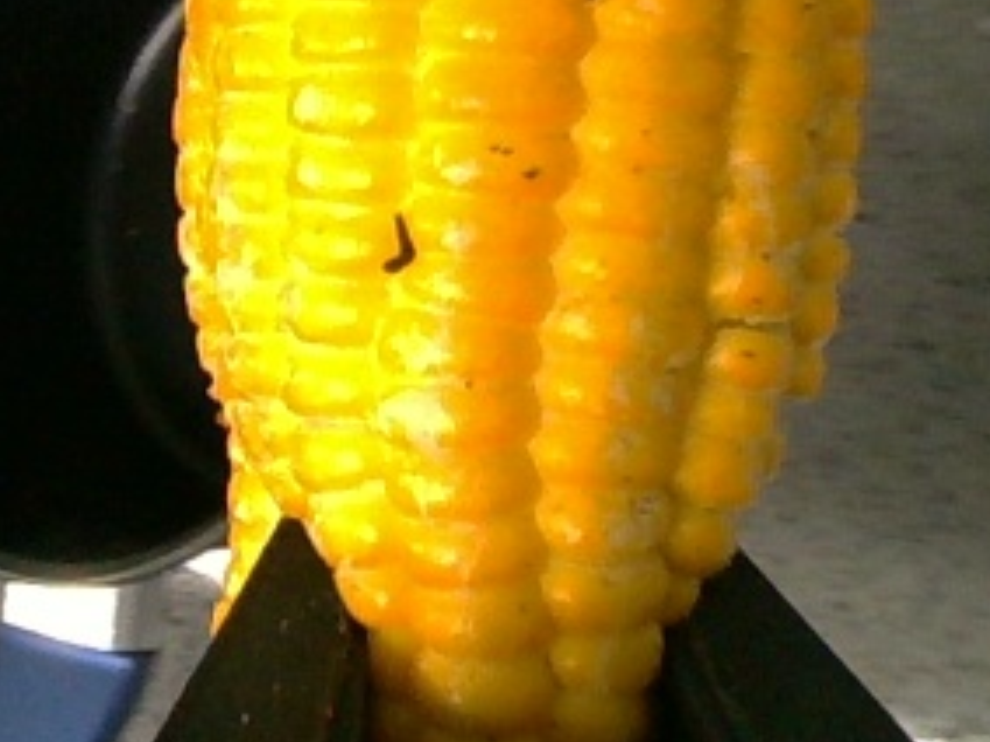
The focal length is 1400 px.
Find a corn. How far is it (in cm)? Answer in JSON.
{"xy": [526, 47], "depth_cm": 7.7}
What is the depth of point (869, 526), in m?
0.247
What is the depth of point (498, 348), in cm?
7.7
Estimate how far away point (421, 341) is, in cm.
7.7
